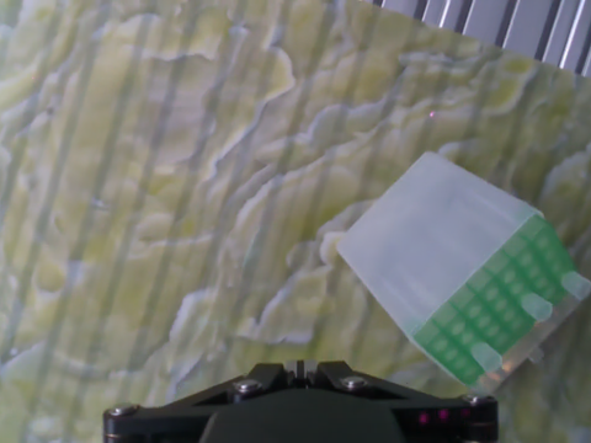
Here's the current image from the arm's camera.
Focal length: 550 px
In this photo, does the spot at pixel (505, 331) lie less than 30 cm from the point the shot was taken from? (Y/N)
N

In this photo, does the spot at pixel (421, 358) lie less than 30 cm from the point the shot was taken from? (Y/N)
N

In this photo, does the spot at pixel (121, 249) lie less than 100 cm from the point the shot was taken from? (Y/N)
Y

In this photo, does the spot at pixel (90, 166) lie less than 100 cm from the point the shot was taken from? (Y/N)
Y

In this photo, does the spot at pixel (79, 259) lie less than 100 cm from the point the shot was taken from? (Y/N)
Y

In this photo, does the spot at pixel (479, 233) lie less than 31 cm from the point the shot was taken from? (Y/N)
N

